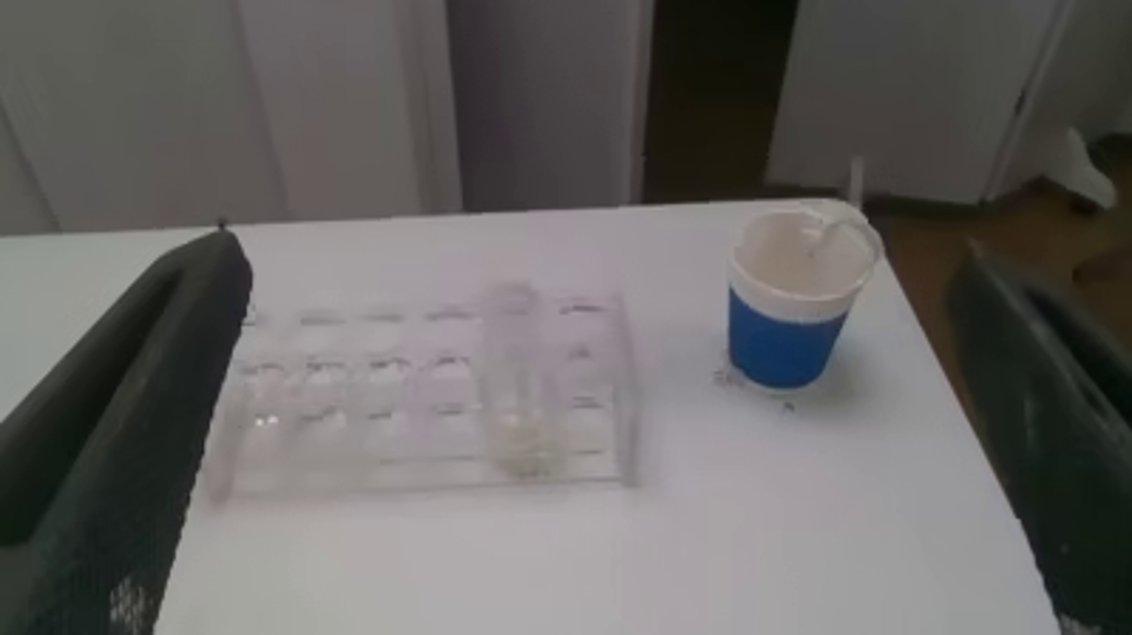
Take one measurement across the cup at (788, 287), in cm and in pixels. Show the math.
Real size ≈ 6.7 cm
Opposite edges: (732, 259), (843, 315)
Size in the image = sqrt((843 - 732)^2 + (315 - 259)^2) = 124 px
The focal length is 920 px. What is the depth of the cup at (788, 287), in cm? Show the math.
Depth = focal length * real size / size in the image = 920 * 6.7 / 124 = 49.7 cm
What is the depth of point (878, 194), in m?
1.75
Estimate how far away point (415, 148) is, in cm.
117.0
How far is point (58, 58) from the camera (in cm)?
136.0
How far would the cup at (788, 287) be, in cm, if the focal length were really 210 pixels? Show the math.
Depth = focal length * real size / size in the image = 210 * 6.7 / 124 = 11.3 cm
